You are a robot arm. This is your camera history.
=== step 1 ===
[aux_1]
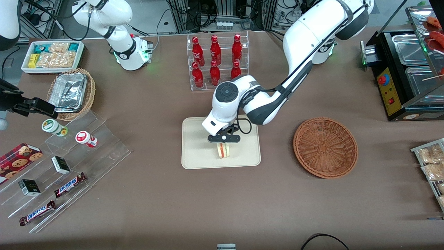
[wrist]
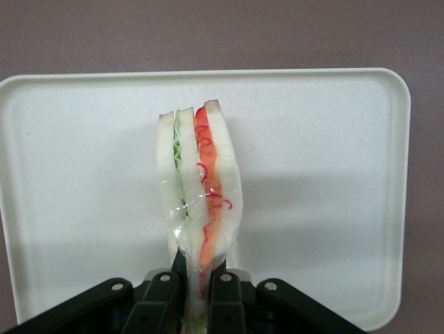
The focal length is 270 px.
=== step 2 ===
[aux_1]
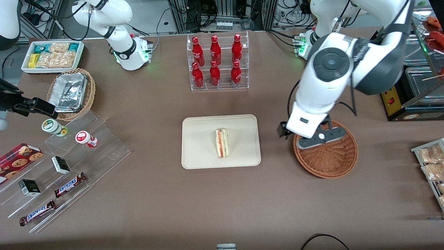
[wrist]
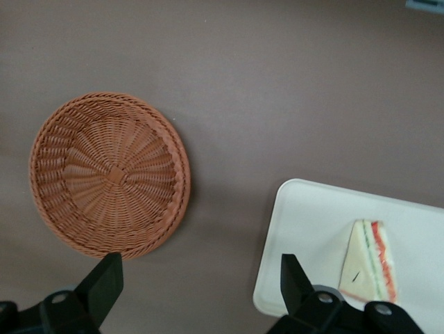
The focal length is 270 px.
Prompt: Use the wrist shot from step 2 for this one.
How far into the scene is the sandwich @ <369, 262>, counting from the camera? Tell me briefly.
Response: The camera sees the sandwich @ <369, 262> at a depth of 18.4 inches.

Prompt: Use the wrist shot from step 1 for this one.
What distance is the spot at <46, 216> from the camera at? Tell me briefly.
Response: The z-distance from the camera to the spot at <46, 216> is 9.8 inches.

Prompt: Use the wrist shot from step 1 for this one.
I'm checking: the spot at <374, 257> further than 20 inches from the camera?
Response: no

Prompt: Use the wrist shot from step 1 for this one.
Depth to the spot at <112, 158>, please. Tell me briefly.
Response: Measured from the camera, the spot at <112, 158> is 9.8 inches away.

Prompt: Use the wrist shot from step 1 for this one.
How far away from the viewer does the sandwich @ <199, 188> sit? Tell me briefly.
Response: The estimated depth of the sandwich @ <199, 188> from the camera is 6.0 inches.

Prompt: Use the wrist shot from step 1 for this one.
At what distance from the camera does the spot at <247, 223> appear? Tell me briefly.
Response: The camera sees the spot at <247, 223> at a depth of 10.4 inches.

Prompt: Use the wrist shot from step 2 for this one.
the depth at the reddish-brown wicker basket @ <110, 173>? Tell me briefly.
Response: The reddish-brown wicker basket @ <110, 173> appears at a camera distance of 19.8 inches.

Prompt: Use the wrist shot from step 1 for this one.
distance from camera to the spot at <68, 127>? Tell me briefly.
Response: Seen from the camera, the spot at <68, 127> lies at a depth of 9.5 inches.

